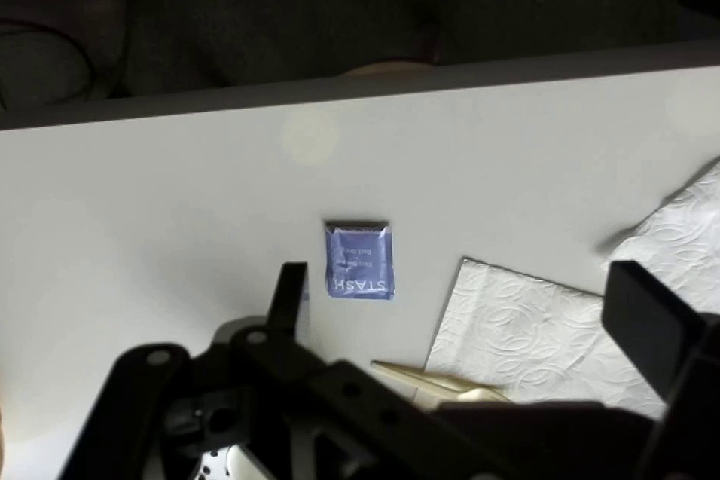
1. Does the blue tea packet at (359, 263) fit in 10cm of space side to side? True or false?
True.
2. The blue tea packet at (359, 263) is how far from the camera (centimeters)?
50.0cm.
